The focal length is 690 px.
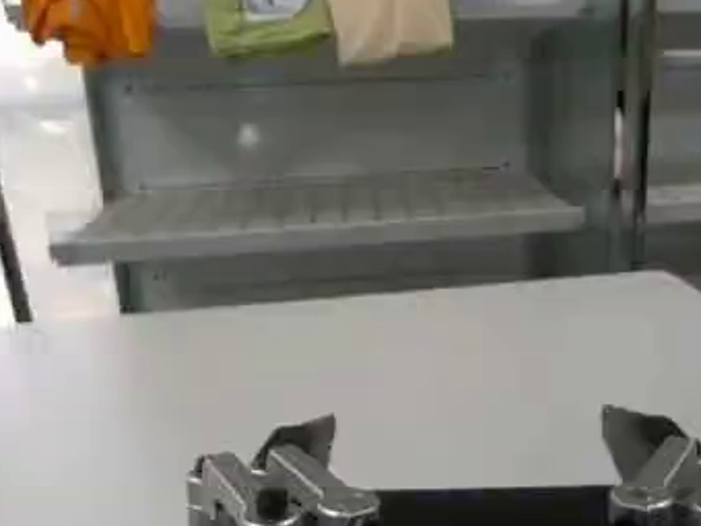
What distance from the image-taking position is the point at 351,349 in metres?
0.54

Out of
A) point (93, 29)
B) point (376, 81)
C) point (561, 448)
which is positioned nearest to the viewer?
point (561, 448)

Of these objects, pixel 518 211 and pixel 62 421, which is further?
pixel 518 211

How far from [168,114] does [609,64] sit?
0.91 m

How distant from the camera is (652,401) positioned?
415mm

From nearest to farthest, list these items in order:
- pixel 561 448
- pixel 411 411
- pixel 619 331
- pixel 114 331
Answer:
pixel 561 448 < pixel 411 411 < pixel 619 331 < pixel 114 331

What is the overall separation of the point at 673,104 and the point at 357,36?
2.706 ft

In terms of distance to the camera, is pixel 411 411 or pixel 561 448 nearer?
pixel 561 448

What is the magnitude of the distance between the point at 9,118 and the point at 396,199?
998 mm

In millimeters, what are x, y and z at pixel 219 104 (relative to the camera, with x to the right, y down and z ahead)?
(-267, -332, 1506)

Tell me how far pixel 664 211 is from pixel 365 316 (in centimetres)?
78.6

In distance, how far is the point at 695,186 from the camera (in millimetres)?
1254

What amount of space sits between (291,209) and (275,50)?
1.018 feet

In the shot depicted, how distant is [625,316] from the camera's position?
55.6 cm

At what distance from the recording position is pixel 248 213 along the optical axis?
130.2cm

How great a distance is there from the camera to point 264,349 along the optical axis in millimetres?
558

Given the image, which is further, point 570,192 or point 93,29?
point 570,192

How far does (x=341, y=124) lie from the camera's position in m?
1.51

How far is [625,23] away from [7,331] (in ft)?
2.93

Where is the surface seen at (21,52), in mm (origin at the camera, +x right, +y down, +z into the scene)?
(-735, -476, 1694)

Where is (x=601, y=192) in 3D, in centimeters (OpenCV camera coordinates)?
(42.9, -12.1, 112.3)

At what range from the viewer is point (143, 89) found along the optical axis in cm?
150.1

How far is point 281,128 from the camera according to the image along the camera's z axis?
59.76 inches
